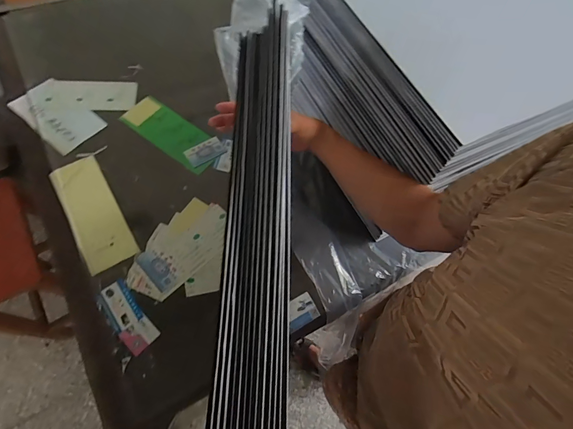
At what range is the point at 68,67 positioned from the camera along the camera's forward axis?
0.97 metres

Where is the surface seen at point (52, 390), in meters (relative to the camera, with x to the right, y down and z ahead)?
(-0.892, 0.672, 1.202)

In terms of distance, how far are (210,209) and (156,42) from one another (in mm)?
729

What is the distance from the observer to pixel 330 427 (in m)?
1.21

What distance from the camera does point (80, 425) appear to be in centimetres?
117.3

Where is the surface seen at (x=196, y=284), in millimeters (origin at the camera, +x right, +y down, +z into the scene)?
(-179, 141, 630)

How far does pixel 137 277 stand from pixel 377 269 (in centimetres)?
49.3

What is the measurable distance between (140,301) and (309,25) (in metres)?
0.62

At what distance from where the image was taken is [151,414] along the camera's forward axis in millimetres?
537

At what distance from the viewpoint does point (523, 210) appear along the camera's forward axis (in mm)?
257

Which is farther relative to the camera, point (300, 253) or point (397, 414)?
point (300, 253)

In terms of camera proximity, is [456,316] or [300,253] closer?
[456,316]

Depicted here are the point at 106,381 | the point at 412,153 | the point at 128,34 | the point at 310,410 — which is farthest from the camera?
the point at 310,410

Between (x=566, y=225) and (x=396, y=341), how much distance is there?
215 mm

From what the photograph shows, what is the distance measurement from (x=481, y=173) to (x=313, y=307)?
40.1 centimetres

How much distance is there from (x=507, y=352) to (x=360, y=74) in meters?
0.45

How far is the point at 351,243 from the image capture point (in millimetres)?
691

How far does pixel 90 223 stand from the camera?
0.65 metres

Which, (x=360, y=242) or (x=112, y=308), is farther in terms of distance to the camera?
(x=360, y=242)

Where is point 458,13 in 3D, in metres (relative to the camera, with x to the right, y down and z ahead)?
(0.470, -0.549, 0.860)

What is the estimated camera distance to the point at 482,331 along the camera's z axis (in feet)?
0.79

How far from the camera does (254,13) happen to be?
90.9cm

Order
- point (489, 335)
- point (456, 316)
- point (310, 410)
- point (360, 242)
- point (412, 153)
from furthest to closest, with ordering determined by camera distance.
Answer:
point (310, 410) → point (360, 242) → point (412, 153) → point (456, 316) → point (489, 335)
